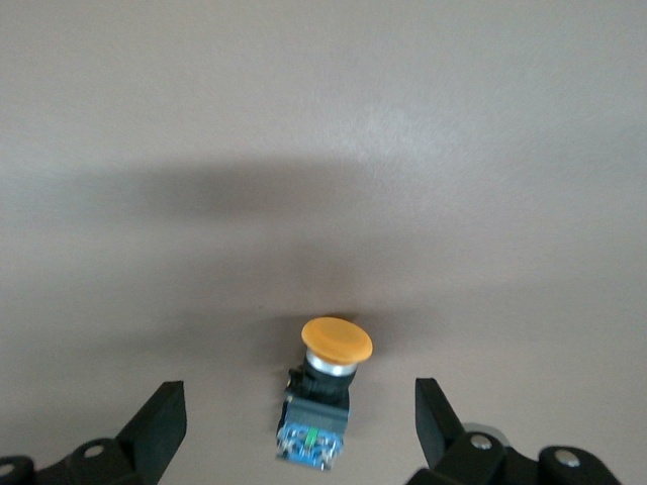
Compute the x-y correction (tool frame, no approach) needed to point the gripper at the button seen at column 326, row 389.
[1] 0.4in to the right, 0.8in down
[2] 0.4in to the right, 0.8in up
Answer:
[1] 0.4in to the right, 0.8in down
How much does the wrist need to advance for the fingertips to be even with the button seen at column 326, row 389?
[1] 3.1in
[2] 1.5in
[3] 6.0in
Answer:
[2] 1.5in
